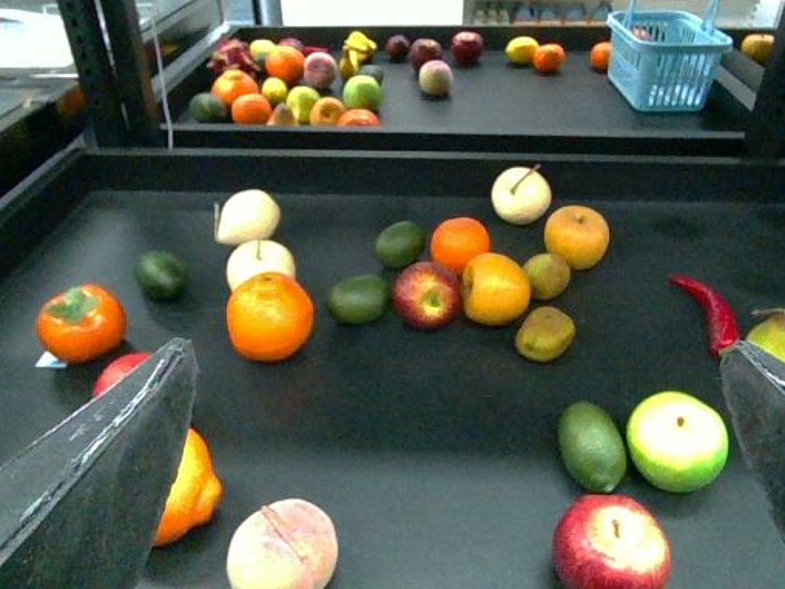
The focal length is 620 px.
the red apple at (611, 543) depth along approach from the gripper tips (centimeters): 19.8
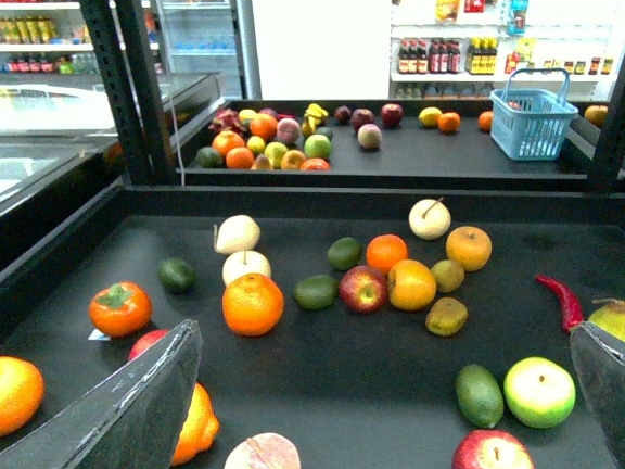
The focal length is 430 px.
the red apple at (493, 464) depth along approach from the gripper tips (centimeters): 19.7
